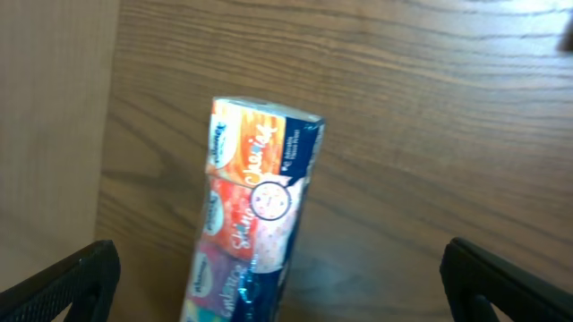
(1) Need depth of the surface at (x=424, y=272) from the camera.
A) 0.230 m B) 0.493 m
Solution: A
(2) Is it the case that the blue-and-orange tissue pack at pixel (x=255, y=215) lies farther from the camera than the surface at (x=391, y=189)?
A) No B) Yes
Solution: A
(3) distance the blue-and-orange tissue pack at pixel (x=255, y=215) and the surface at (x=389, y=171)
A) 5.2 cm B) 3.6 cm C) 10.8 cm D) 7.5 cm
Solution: C
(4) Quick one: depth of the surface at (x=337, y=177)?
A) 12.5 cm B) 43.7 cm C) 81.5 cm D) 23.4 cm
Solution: D
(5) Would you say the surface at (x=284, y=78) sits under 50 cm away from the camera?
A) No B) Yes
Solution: B
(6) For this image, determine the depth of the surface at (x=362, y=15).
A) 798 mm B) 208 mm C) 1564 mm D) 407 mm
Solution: B
